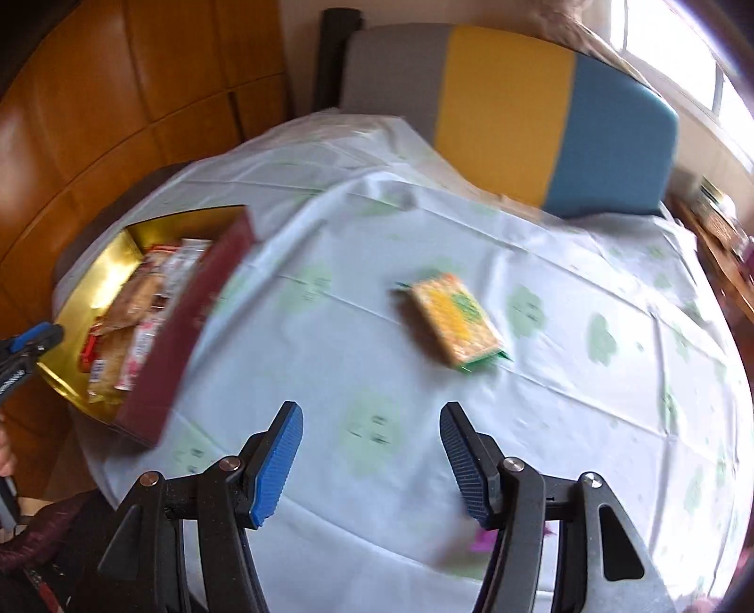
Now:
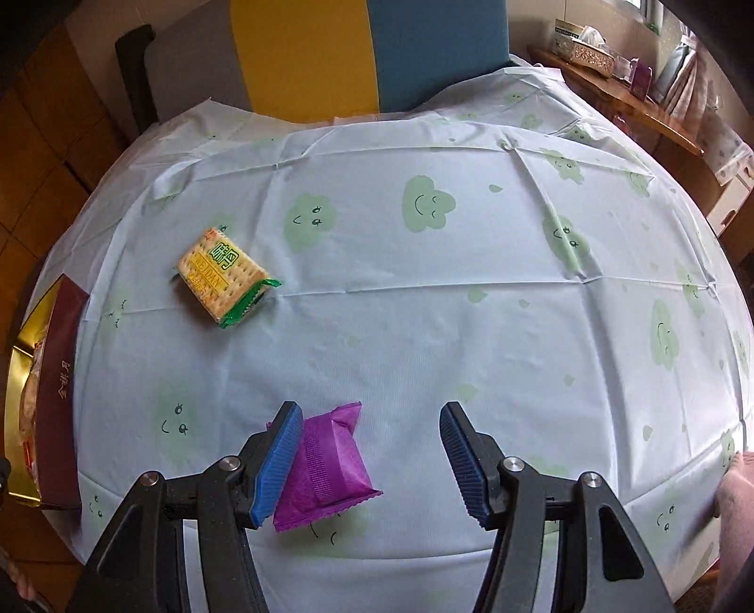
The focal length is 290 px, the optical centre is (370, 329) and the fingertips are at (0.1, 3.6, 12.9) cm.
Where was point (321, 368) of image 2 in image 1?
[519, 437]
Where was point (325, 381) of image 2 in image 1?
[520, 448]
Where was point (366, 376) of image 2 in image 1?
[544, 454]
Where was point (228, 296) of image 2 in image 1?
[472, 349]
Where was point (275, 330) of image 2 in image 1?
[494, 393]
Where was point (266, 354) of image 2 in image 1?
[483, 409]
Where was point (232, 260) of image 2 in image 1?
[472, 316]
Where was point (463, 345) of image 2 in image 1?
[598, 453]
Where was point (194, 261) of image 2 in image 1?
[437, 297]
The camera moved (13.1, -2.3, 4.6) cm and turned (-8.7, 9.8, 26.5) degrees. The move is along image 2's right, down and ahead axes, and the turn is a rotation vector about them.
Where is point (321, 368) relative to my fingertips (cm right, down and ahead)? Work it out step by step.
Same point in image 1: (519, 437)
Lens distortion: too large to triangulate
Estimated depth ≈ 17.4 cm
Right of the camera = (x − centre x) × depth / focal length = (321 − 370) × 17.4 / 290 = -2.9 cm
Down from the camera = (y − centre y) × depth / focal length = (368 − 329) × 17.4 / 290 = 2.3 cm
Offset = (right, down, depth) − fingertips = (-2.9, 2.3, 17.4) − (0.1, 3.6, 12.9) = (-3.0, -1.3, 4.5) cm
Would closing now pinch that exact spot? no
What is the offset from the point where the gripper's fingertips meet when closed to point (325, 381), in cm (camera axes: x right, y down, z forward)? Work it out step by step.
Same point in image 1: (520, 448)
Lens distortion: too large to triangulate
Estimated depth ≈ 17.0 cm
Right of the camera = (x − centre x) × depth / focal length = (325 − 370) × 17.0 / 290 = -2.6 cm
Down from the camera = (y − centre y) × depth / focal length = (381 − 329) × 17.0 / 290 = 3.0 cm
Offset = (right, down, depth) − fingertips = (-2.6, 3.0, 17.0) − (0.1, 3.6, 12.9) = (-2.7, -0.6, 4.1) cm
Would closing now pinch that exact spot? no
